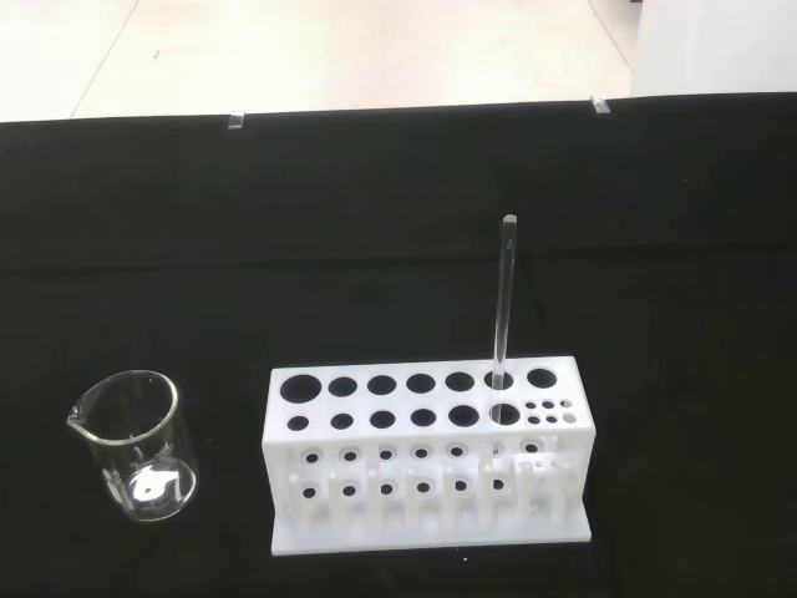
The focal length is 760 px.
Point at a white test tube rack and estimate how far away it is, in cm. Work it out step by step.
Pixel: (430, 467)
Endpoints: (265, 462), (592, 447)
Apparent span = sqrt((592 - 265)**2 + (462 - 447)**2) = 327 px
Physical span ~ 22.7 cm
Depth = focal length * physical span / apparent span = 760 * 22.7 / 327 = 52.8 cm
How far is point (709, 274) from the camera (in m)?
0.781
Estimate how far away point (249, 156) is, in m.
0.979
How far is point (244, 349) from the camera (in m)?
0.711
